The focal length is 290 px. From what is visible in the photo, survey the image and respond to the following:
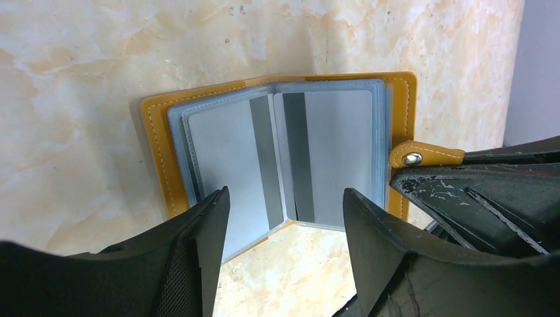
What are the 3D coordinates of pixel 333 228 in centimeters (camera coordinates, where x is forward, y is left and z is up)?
(18.0, -3.1, -4.4)

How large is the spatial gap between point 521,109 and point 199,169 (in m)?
0.68

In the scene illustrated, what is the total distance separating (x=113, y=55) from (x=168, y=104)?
0.094 feet

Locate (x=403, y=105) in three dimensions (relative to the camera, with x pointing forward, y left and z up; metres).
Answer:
(0.142, -0.059, 0.027)

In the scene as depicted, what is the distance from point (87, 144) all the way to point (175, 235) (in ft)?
0.22

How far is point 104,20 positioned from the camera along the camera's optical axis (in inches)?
4.51

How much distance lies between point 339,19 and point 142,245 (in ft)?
0.63

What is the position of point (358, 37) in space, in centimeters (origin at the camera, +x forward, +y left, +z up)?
(21.8, -5.7, 9.3)

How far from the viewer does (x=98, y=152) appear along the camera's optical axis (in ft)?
0.40

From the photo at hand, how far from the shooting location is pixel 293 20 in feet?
0.58

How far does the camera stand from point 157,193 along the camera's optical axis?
0.14 m

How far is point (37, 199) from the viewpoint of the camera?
0.366 feet

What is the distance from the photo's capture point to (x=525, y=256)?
143 millimetres

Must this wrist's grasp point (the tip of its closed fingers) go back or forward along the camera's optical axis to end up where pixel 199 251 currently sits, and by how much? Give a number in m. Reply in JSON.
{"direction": "back", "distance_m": 0.050}

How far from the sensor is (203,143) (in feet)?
0.46

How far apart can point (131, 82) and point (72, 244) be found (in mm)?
75

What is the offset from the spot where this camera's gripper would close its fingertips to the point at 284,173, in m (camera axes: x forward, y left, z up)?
(0.031, 0.000, 0.010)

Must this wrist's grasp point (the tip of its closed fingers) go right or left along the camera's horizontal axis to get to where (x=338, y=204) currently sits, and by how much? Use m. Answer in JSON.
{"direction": "right", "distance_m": 0.032}

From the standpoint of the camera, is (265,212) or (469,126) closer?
(265,212)

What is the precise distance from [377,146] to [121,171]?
12.5cm

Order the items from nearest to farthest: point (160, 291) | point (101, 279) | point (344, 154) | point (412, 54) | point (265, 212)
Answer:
1. point (101, 279)
2. point (160, 291)
3. point (344, 154)
4. point (265, 212)
5. point (412, 54)

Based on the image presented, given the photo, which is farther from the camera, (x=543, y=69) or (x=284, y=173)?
(x=543, y=69)

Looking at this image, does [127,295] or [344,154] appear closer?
[127,295]

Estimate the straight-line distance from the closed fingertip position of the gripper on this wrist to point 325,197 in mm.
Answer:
35

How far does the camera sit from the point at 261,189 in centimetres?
17.2

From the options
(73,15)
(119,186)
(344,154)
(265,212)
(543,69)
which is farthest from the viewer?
(543,69)

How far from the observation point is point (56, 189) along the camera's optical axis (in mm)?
115
